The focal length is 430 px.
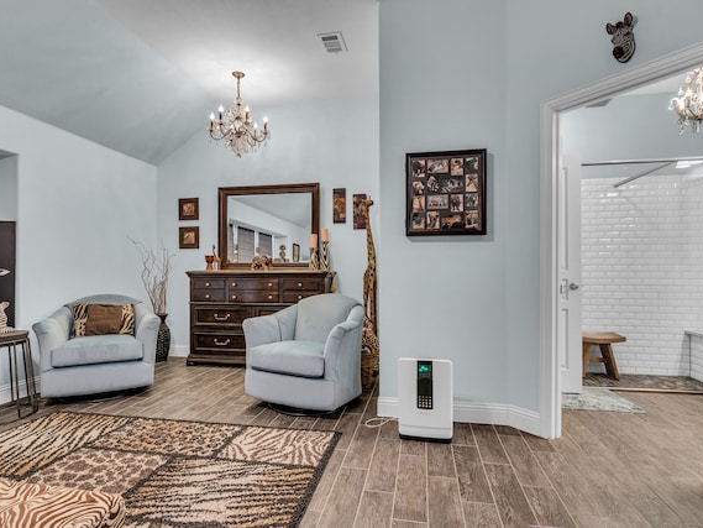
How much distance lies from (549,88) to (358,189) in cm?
253

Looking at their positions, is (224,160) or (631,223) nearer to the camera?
(631,223)

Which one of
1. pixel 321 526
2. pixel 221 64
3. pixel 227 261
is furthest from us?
pixel 227 261

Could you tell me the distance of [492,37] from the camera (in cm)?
302

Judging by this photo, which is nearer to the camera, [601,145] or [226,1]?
[226,1]

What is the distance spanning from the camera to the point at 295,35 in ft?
12.0

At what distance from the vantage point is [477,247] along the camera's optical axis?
3.05 meters

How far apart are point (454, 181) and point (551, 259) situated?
0.83 meters

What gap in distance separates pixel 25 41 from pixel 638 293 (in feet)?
18.9

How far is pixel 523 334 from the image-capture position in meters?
2.93

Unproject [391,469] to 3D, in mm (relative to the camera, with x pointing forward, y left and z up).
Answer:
(2353, -214, -1119)

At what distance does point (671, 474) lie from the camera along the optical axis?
2328mm

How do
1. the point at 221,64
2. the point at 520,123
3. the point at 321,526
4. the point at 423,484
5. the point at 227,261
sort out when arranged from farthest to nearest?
the point at 227,261, the point at 221,64, the point at 520,123, the point at 423,484, the point at 321,526

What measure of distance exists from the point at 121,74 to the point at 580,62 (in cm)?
379

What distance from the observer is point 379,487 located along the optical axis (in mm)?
2152

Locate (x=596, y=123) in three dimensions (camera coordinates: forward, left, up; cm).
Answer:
(436, -245, 141)

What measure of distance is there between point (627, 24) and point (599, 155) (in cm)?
219

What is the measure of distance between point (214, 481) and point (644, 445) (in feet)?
8.37

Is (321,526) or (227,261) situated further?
(227,261)

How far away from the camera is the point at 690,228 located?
14.2ft

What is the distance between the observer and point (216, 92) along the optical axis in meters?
4.83

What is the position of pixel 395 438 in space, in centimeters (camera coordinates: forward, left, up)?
(279, -29, -113)

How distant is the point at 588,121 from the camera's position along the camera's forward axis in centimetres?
437
